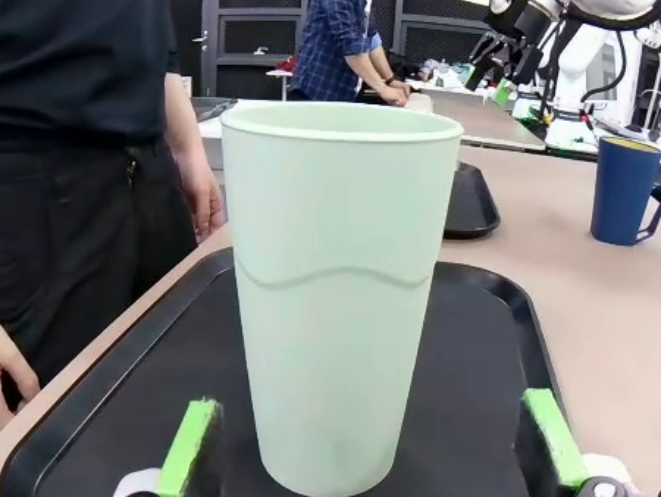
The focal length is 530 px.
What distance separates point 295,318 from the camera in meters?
0.18

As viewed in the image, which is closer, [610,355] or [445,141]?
[445,141]

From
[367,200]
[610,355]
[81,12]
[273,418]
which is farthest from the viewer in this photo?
[81,12]

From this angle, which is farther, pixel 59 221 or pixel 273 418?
pixel 59 221

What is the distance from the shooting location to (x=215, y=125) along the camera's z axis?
1148 mm

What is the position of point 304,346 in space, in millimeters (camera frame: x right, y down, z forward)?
(-9, 34, 182)

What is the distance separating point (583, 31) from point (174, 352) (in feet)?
6.31

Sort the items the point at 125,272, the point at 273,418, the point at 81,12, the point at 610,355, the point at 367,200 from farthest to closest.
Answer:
the point at 125,272 → the point at 81,12 → the point at 610,355 → the point at 273,418 → the point at 367,200

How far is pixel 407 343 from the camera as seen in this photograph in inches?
7.72

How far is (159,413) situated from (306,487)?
0.09 meters

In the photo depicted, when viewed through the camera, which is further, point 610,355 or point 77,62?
point 77,62

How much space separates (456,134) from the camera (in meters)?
0.17

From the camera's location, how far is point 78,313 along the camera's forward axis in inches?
17.23

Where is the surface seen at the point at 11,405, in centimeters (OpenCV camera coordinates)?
(-26.8, 12.7, 37.4)

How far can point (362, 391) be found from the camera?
19.3 centimetres

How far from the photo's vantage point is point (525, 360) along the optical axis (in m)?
0.32

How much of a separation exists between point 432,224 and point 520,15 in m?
0.67

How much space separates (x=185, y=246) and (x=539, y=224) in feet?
1.35

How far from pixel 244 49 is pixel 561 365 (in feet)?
15.64

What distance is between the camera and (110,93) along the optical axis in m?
0.44

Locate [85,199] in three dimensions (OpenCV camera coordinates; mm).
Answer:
(-219, -44, 440)

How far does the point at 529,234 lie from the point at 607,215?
0.10 metres

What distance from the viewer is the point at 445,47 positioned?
437.4 centimetres
